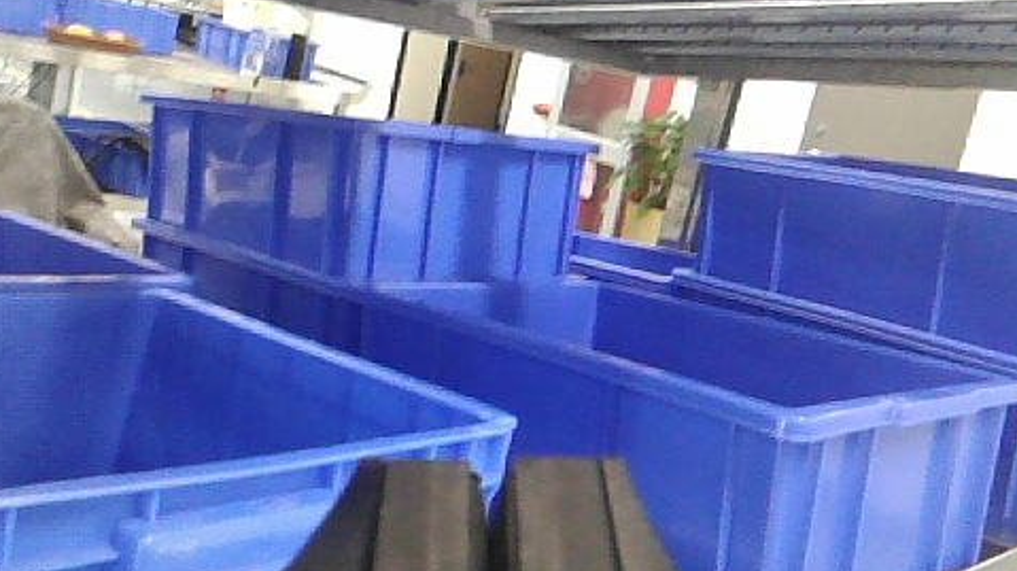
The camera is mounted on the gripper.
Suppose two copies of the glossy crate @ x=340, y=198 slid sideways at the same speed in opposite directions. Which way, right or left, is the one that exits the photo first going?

left

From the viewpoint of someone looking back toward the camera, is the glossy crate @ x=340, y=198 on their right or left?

right

